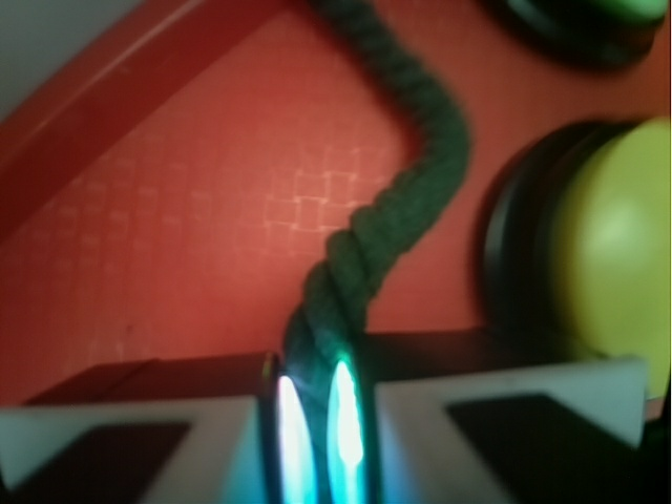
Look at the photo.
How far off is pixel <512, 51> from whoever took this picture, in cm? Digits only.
12.3

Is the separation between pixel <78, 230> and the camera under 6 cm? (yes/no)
no

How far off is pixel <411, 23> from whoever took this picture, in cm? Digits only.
12.1

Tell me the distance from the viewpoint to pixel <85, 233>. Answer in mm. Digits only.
115

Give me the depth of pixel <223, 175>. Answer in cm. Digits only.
11.8

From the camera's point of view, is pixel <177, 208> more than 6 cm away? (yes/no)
yes

